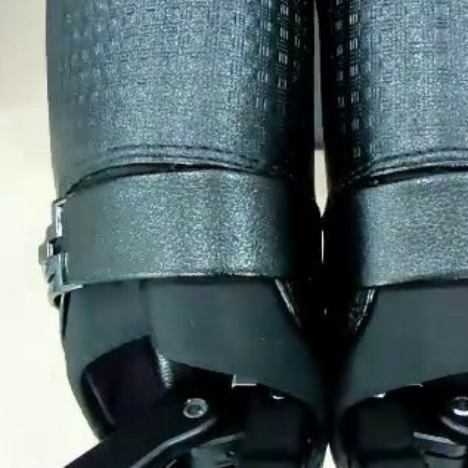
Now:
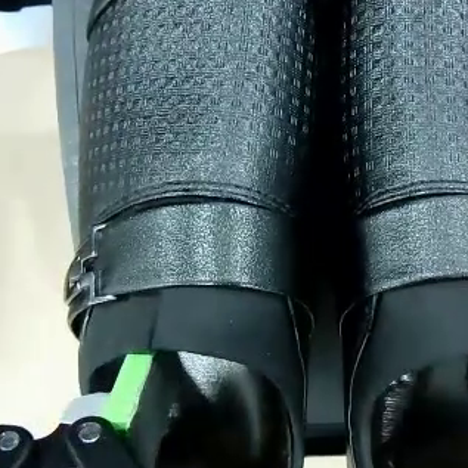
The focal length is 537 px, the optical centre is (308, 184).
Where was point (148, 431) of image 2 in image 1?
on the gripper
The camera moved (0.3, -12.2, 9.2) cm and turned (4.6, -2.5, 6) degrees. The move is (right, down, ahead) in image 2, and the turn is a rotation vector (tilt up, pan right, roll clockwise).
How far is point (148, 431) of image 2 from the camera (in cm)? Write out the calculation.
Same point in image 1: it moves with the camera, so can't triangulate
Estimated depth: about 9.8 cm
